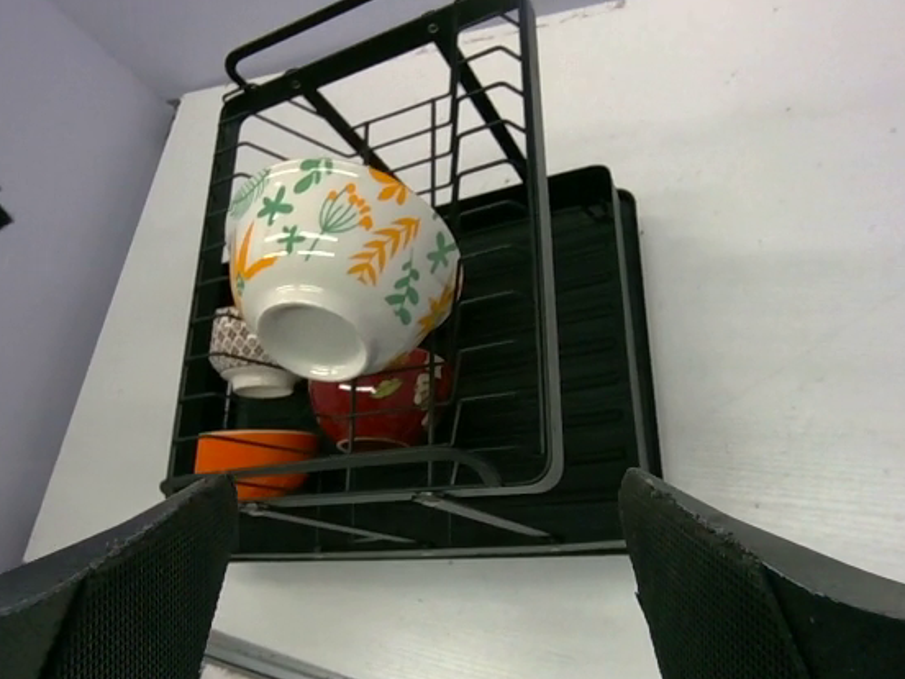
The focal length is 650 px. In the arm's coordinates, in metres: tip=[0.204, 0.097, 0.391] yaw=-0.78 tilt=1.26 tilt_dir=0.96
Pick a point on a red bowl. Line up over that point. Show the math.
Red bowl: pixel (394, 397)
Spot straight below the gripper: (671, 576)
Gap right in the picture ≈ -0.157 m
Gap up in the picture ≈ 0.120 m
Picture right, in the arm's axes = (cos(yaw), sin(yaw)) = (cos(-0.78), sin(-0.78)) = (0.711, -0.703)
Picture up, in the arm's axes = (-sin(yaw), cos(yaw)) = (0.703, 0.711)
Move = gap right × picture right + gap up × picture up = -0.157 × (0.711, -0.703) + 0.120 × (0.703, 0.711) = (-0.027, 0.196) m
Target = tip + move = (0.204, 0.097) + (-0.027, 0.196) = (0.177, 0.293) m
Length of the move = √((-0.027)² + 0.196²) = 0.198 m
Lined up to begin with (within 0.02 m)? 0.198 ≥ 0.02, so no
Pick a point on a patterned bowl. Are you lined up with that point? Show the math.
Patterned bowl: pixel (343, 271)
Spot straight below the gripper: (671, 576)
Gap right in the picture ≈ -0.073 m
Gap up in the picture ≈ 0.104 m
Picture right, in the arm's axes = (cos(yaw), sin(yaw)) = (cos(-0.78), sin(-0.78)) = (0.711, -0.703)
Picture up, in the arm's axes = (-sin(yaw), cos(yaw)) = (0.703, 0.711)
Move = gap right × picture right + gap up × picture up = -0.073 × (0.711, -0.703) + 0.104 × (0.703, 0.711) = (0.021, 0.125) m
Target = tip + move = (0.204, 0.097) + (0.021, 0.125) = (0.225, 0.222) m
Length of the move = √(0.021² + 0.125²) = 0.127 m
Lined up (within 0.02 m)? 0.127 ≥ 0.02, so no
